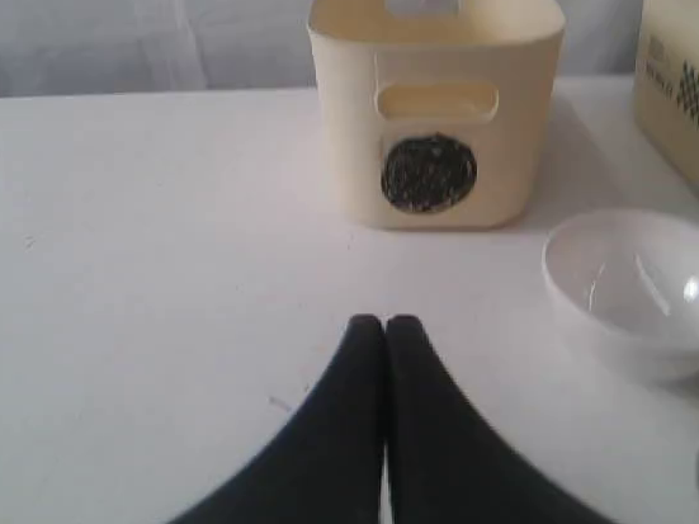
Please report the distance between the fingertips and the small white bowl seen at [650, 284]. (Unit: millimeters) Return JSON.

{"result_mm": 324}

